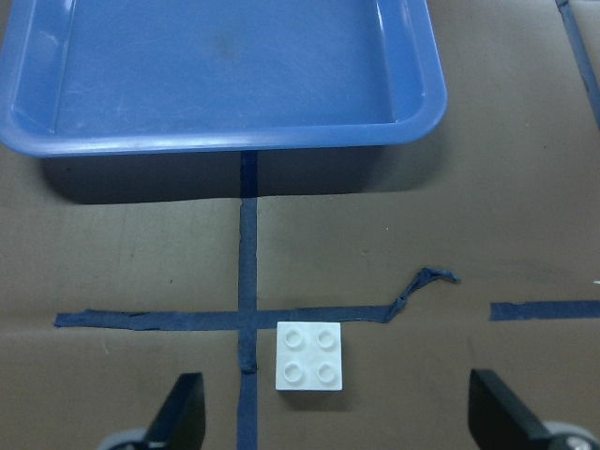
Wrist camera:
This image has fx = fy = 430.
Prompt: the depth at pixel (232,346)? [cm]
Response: About 23.0 centimetres from the camera.

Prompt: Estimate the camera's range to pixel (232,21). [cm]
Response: That's 31.2 centimetres.

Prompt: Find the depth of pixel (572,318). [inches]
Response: Around 9.5 inches.

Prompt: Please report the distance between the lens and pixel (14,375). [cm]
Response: It's roughly 22.1 centimetres from the lens.

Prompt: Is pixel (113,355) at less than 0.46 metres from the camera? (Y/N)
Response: Y

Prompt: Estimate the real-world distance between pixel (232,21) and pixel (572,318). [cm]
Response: Estimated: 29.2 centimetres.

